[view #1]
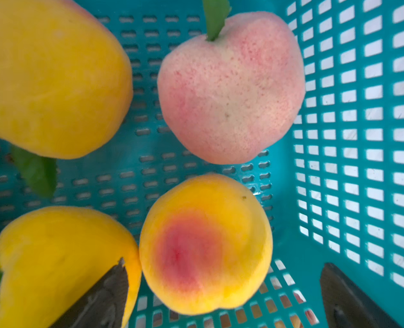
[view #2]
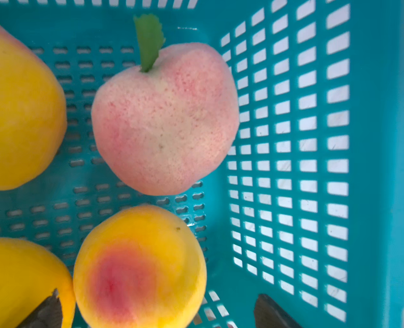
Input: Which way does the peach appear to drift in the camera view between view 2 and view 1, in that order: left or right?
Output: right
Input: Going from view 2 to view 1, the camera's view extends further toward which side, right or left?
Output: left
